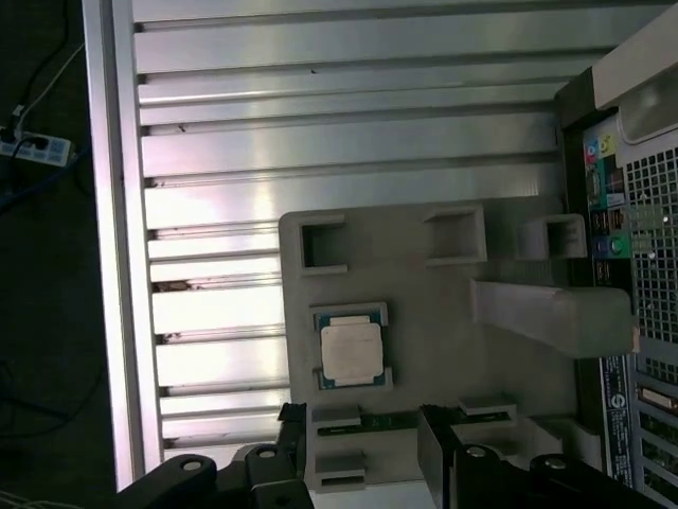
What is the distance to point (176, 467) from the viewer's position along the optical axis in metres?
0.097

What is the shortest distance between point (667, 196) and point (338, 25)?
0.250 metres

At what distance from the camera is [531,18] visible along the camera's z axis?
12.68 inches

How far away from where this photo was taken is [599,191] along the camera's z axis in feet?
0.956

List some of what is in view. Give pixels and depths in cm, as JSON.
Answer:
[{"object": "cpu", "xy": [351, 351], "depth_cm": 29.8}, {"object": "grey fixture plate", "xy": [445, 350], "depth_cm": 31.4}, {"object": "upright post", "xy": [551, 313], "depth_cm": 19.4}, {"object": "slatted table", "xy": [318, 138], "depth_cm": 31.8}]

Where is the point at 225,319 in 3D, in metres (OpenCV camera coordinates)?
(-0.086, 0.045, 0.316)

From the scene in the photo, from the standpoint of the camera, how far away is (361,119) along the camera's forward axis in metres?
0.320

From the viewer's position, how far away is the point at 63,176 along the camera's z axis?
1097 mm

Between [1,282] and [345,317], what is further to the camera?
[1,282]

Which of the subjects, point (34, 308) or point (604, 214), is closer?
point (604, 214)

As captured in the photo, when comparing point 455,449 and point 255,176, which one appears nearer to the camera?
point 455,449

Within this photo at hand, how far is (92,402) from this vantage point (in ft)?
3.636

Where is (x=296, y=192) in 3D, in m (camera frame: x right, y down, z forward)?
(-0.032, -0.051, 0.318)

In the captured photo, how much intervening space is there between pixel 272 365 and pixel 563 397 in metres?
0.222

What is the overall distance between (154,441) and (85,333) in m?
0.958

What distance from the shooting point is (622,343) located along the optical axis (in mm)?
177

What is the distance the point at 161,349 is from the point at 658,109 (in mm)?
364

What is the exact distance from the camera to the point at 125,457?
1.024ft
